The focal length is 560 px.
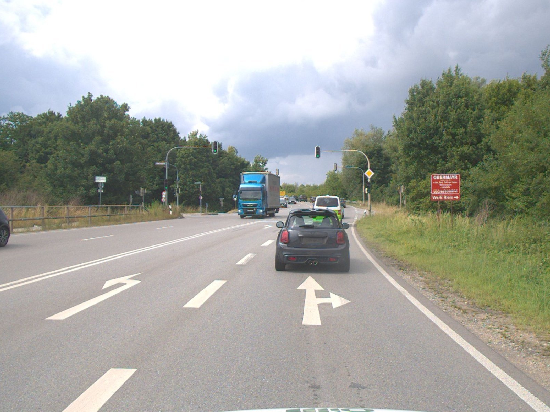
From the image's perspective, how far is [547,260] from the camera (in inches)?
444

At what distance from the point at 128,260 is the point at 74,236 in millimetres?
10474

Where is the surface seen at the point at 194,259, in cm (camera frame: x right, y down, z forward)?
(-217, 138, 1505)

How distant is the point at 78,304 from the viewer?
8453mm

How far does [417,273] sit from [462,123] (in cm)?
2953

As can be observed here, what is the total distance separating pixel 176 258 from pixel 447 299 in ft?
26.9

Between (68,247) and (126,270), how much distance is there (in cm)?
674

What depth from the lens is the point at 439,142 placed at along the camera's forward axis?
39.5m

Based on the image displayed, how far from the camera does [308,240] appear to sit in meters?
12.2

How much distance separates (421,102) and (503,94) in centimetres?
697

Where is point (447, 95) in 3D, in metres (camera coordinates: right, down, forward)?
(12.70, -7.78, 40.34)

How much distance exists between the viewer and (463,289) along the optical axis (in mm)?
10125

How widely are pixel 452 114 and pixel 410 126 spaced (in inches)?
135

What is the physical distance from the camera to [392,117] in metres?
43.3

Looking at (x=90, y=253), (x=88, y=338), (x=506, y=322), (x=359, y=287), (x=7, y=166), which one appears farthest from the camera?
(x=7, y=166)

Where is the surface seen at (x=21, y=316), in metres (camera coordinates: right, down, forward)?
(-3.37, 1.40, 7.57)

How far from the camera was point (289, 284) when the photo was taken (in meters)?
10.7

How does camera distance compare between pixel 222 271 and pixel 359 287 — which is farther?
pixel 222 271

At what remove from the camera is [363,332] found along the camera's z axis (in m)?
6.72

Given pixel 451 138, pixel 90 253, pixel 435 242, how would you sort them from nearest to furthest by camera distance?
pixel 90 253, pixel 435 242, pixel 451 138

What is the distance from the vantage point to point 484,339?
6.44 meters

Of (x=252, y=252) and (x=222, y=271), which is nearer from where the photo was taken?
(x=222, y=271)
